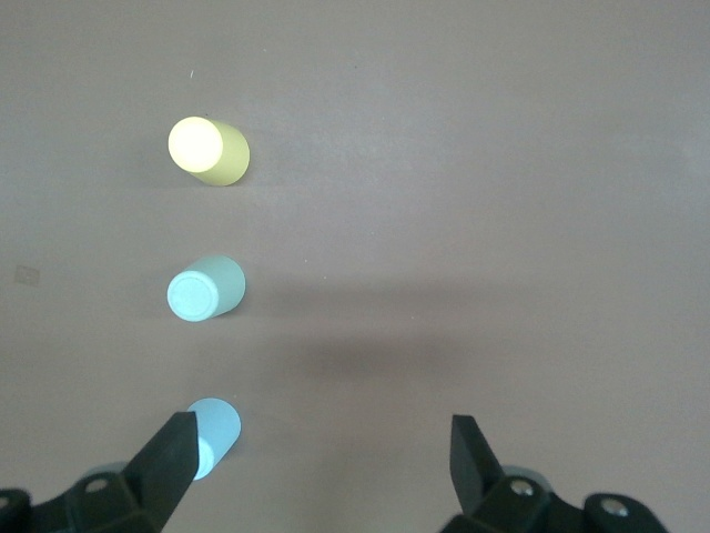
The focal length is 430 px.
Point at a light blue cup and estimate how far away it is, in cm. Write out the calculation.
Pixel: (208, 289)
Opposite edges: (193, 263), (218, 314)
Size in the image = √((218 − 193)² + (314 − 263)²) = 57 px
Physical size ≈ 6.4 cm
Distance from the camera = focal length × physical size ÷ size in the image = 430 × 6.4 ÷ 57 = 48.3 cm
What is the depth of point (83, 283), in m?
0.54
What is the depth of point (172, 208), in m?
0.53
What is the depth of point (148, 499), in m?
0.12
